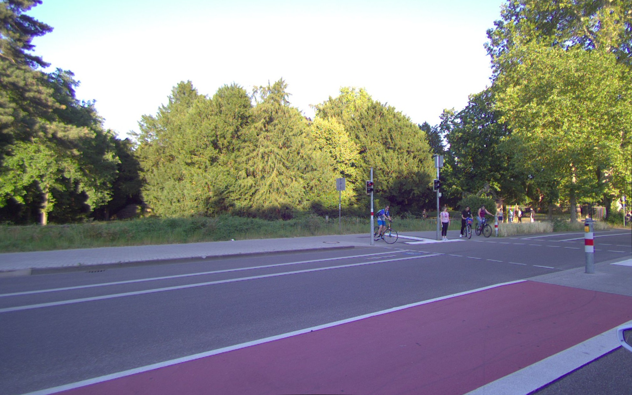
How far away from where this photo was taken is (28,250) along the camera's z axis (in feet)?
38.2

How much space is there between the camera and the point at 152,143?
39644mm

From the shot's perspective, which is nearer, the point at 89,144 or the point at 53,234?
the point at 53,234

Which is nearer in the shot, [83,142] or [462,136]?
[83,142]

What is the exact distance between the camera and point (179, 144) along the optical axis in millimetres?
34350

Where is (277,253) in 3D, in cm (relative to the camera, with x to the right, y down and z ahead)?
(-145, 184, 1150)

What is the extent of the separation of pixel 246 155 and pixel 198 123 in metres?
5.79

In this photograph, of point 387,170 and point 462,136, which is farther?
point 462,136

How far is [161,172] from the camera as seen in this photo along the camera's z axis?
3933cm

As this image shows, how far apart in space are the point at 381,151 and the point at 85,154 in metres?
33.2

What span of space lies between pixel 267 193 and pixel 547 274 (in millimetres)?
29516

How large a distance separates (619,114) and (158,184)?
44.0 m

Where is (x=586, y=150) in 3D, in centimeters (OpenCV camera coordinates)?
(2083, -365, 2522)

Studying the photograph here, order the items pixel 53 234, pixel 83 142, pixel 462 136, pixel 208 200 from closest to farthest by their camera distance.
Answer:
pixel 53 234 < pixel 208 200 < pixel 83 142 < pixel 462 136

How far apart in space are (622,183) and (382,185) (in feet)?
76.1

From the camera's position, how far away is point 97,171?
36362 mm

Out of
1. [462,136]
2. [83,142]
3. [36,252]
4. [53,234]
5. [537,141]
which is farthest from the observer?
[462,136]

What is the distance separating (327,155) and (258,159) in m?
7.77

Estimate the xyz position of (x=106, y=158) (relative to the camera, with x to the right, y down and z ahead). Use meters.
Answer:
(-23.90, -4.48, 36.57)

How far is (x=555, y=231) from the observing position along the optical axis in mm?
20386

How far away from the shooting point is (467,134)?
158 ft

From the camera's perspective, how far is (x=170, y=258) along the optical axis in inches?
406

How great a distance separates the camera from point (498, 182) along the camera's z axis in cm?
5405
